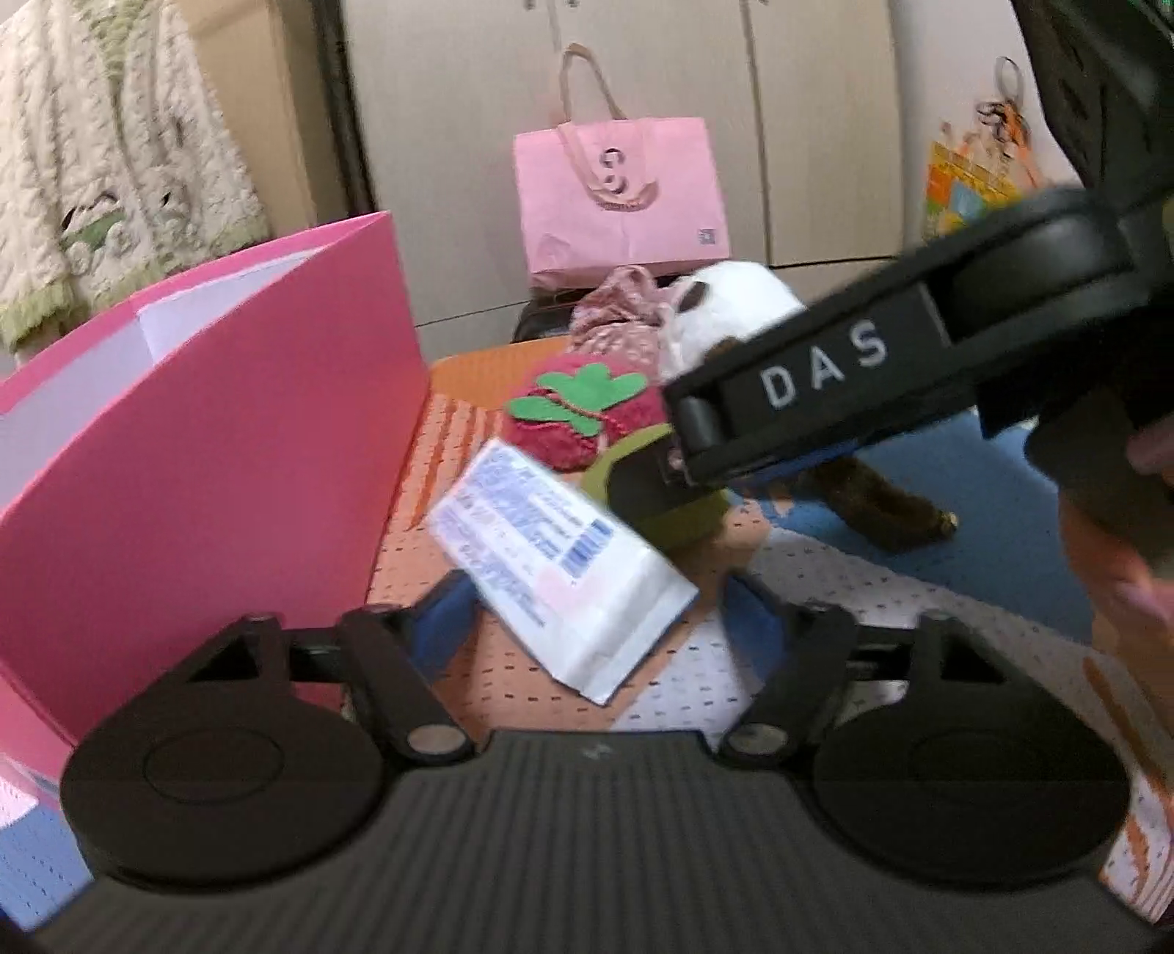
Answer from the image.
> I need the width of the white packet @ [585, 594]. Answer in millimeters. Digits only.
41
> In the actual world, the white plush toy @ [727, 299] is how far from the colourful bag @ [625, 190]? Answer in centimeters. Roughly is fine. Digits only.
68
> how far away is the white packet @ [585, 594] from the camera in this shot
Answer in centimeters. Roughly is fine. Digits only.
13
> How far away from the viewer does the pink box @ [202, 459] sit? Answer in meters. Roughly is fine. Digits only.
0.10
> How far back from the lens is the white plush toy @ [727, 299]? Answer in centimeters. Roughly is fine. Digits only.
20
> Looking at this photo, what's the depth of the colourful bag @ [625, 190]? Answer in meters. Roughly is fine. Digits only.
0.78
